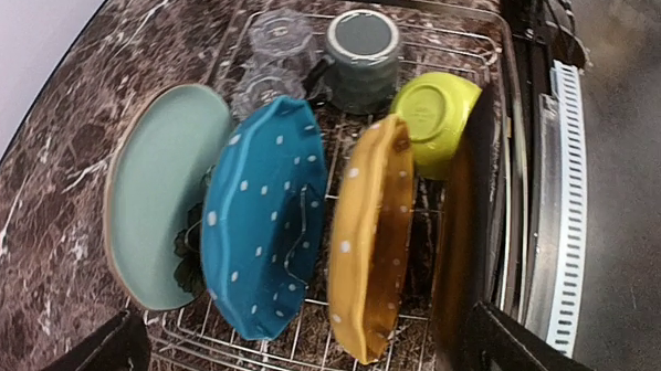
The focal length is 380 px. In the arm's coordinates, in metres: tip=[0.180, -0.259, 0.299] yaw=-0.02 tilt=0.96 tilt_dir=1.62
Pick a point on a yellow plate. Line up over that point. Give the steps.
Yellow plate: pixel (373, 212)
Going straight down, the gripper lands at: (329, 333)
Gap right in the picture ≈ 0.028 m
Gap up in the picture ≈ 0.065 m
Picture right, in the arm's axes = (cos(yaw), sin(yaw)) = (cos(-0.02), sin(-0.02)) = (1.000, -0.020)
Picture up, in the arm's axes = (-sin(yaw), cos(yaw)) = (0.020, 1.000)
Move = gap right × picture right + gap up × picture up = 0.028 × (1.000, -0.020) + 0.065 × (0.020, 1.000) = (0.029, 0.064) m
Target = tip + move = (0.180, -0.259) + (0.029, 0.064) = (0.209, -0.195) m
Length of the move = √(0.029² + 0.064²) = 0.070 m
Lined up already (within 0.02 m)? 0.070 ≥ 0.02, so no
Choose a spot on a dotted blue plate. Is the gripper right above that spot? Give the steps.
Dotted blue plate: pixel (262, 212)
Going straight down, the gripper lands at: (329, 333)
Gap right in the picture ≈ -0.050 m
Gap up in the picture ≈ 0.094 m
Picture right, in the arm's axes = (cos(yaw), sin(yaw)) = (cos(-0.02), sin(-0.02)) = (1.000, -0.020)
Picture up, in the arm's axes = (-sin(yaw), cos(yaw)) = (0.020, 1.000)
Move = gap right × picture right + gap up × picture up = -0.050 × (1.000, -0.020) + 0.094 × (0.020, 1.000) = (-0.048, 0.095) m
Target = tip + move = (0.180, -0.259) + (-0.048, 0.095) = (0.132, -0.164) m
Length of the move = √((-0.048)² + 0.095²) = 0.106 m
Lined up (within 0.02 m)? 0.106 ≥ 0.02, so no
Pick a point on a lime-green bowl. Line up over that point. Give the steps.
Lime-green bowl: pixel (434, 104)
Going straight down, the gripper lands at: (329, 333)
Gap right in the picture ≈ 0.104 m
Gap up in the picture ≈ 0.192 m
Picture right, in the arm's axes = (cos(yaw), sin(yaw)) = (cos(-0.02), sin(-0.02)) = (1.000, -0.020)
Picture up, in the arm's axes = (-sin(yaw), cos(yaw)) = (0.020, 1.000)
Move = gap right × picture right + gap up × picture up = 0.104 × (1.000, -0.020) + 0.192 × (0.020, 1.000) = (0.108, 0.190) m
Target = tip + move = (0.180, -0.259) + (0.108, 0.190) = (0.288, -0.069) m
Length of the move = √(0.108² + 0.190²) = 0.219 m
Lined up already (within 0.02 m)? 0.219 ≥ 0.02, so no
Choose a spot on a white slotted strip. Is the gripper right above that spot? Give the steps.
White slotted strip: pixel (572, 233)
Going straight down, the gripper lands at: (329, 333)
Gap right in the picture ≈ 0.281 m
Gap up in the picture ≈ 0.075 m
Picture right, in the arm's axes = (cos(yaw), sin(yaw)) = (cos(-0.02), sin(-0.02)) = (1.000, -0.020)
Picture up, in the arm's axes = (-sin(yaw), cos(yaw)) = (0.020, 1.000)
Move = gap right × picture right + gap up × picture up = 0.281 × (1.000, -0.020) + 0.075 × (0.020, 1.000) = (0.283, 0.069) m
Target = tip + move = (0.180, -0.259) + (0.283, 0.069) = (0.463, -0.190) m
Length of the move = √(0.283² + 0.069²) = 0.291 m
Lined up (within 0.02 m)? 0.291 ≥ 0.02, so no
